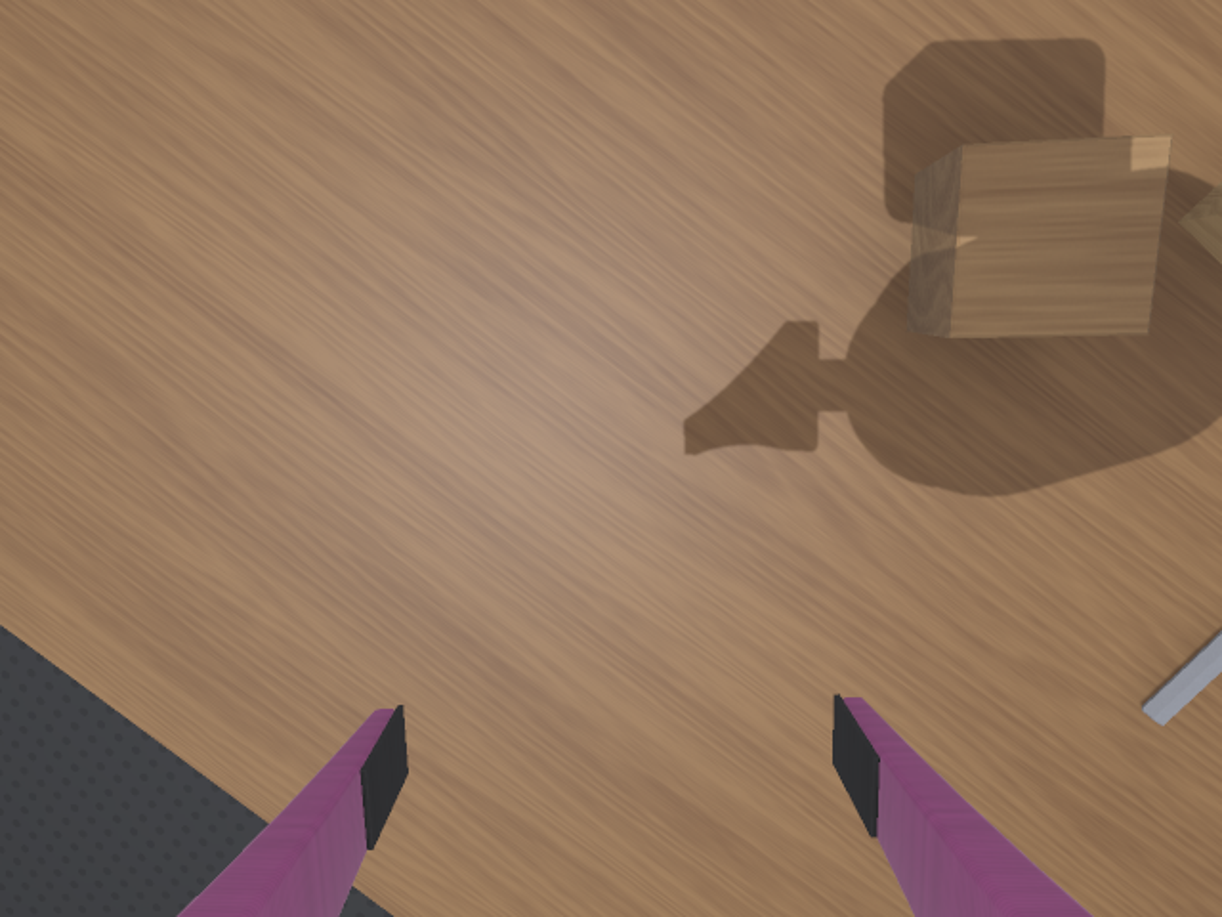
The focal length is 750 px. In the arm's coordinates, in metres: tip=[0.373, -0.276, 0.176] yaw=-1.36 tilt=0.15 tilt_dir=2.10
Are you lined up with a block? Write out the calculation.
Block: at (1039, 237)
Going straight down, the gripper lands at: (674, 488)
Offset right in the image ≈ 0.094 m
Offset up in the image ≈ 0.078 m
Image right, in the arm's axes = (cos(yaw), sin(yaw)) = (cos(-1.36), sin(-1.36)) = (0.209, -0.978)
Image up, in the arm's axes = (-sin(yaw), cos(yaw)) = (0.978, 0.209)
Move = offset right × image right + offset up × image up = 0.094 × (0.209, -0.978) + 0.078 × (0.978, 0.209) = (0.096, -0.076) m
New position = tip + move = (0.373, -0.276) + (0.096, -0.076) = (0.469, -0.352) m
Distance to move = √(0.096² + (-0.076)²) = 0.122 m
Lined up (within 0.02 m)? 0.122 ≥ 0.02, so no
